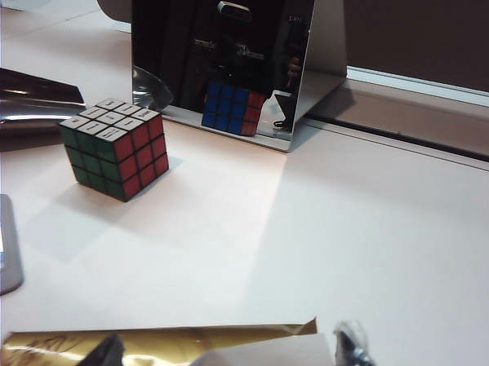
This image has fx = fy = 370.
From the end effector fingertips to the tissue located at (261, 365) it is 16 millimeters.
